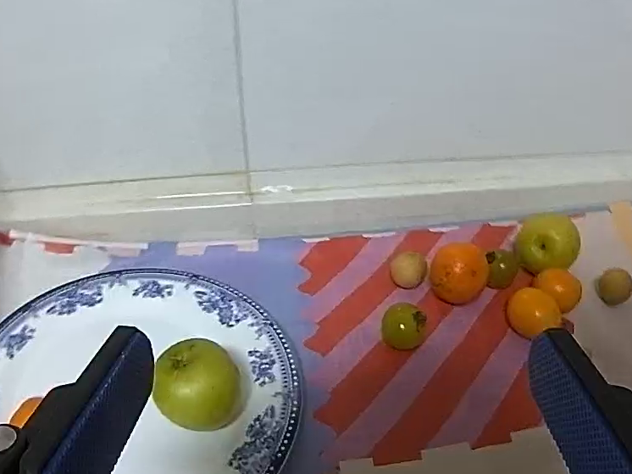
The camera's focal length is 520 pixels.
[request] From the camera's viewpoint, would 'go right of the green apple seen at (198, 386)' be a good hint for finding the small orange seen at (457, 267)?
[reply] yes
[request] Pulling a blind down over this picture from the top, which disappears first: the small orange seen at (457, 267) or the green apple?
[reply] the small orange
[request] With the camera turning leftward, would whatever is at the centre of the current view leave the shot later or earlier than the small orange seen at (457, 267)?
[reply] later
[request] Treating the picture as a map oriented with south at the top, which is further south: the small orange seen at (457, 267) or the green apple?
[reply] the small orange
